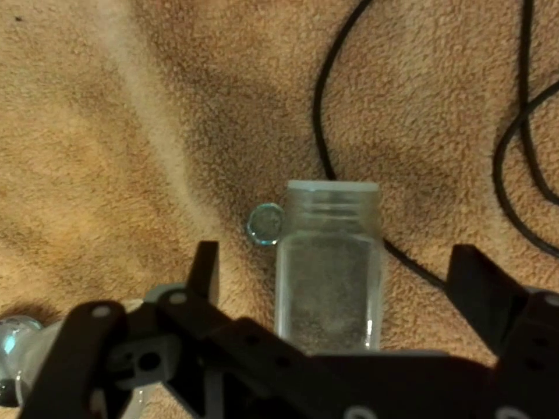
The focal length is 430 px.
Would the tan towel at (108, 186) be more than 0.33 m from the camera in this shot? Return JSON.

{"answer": false}

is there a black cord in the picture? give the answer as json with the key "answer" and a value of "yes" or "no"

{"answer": "yes"}

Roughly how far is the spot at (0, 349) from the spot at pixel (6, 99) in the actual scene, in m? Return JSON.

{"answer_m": 0.130}

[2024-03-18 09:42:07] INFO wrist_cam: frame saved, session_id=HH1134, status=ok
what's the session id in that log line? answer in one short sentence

the session id is HH1134.

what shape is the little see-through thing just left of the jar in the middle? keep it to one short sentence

it's round.

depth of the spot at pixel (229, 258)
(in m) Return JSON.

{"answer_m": 0.213}

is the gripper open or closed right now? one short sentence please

the gripper is open.

